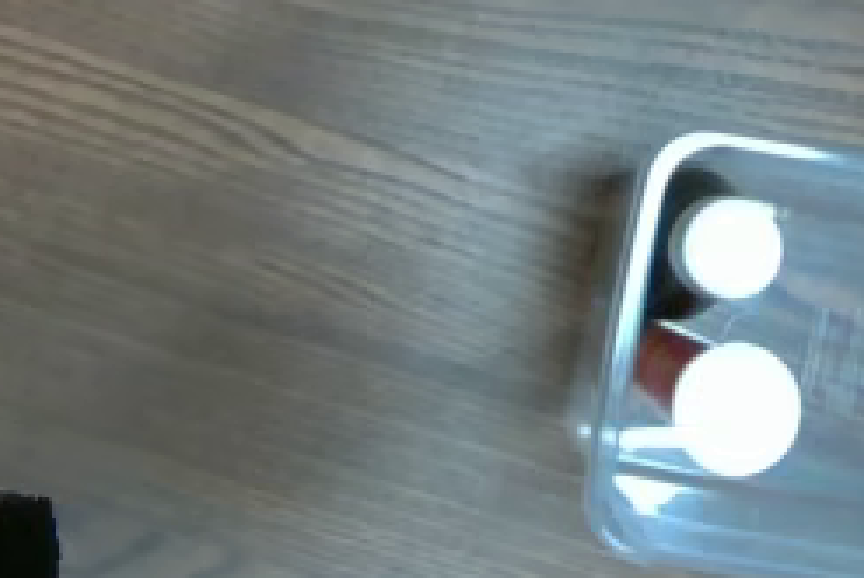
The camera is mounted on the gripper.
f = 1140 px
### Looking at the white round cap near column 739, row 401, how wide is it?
approx. 3.4 centimetres

